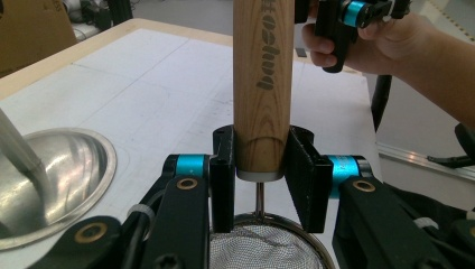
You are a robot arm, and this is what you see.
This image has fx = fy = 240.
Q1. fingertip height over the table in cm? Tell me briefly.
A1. The tips are 13.7 centimeters up.

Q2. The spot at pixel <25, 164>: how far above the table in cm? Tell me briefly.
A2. It's 2.7 centimeters up.

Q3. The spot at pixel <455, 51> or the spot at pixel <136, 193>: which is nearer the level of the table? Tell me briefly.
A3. The spot at pixel <136, 193> is lower.

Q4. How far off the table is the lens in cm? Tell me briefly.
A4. It's 21.8 centimeters up.

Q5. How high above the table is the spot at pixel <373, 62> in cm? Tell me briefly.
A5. It's 10.1 centimeters up.

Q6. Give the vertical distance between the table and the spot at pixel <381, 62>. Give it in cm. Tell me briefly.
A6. Its height is 10.4 centimeters.

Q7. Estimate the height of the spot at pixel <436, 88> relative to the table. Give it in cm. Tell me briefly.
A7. Its height is 8.6 centimeters.

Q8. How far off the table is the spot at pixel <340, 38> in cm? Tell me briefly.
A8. Its height is 13.2 centimeters.

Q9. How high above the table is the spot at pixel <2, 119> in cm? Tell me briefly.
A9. It's 7.8 centimeters up.

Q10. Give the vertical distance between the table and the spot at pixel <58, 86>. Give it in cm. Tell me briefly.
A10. Its height is 0.0 centimeters.

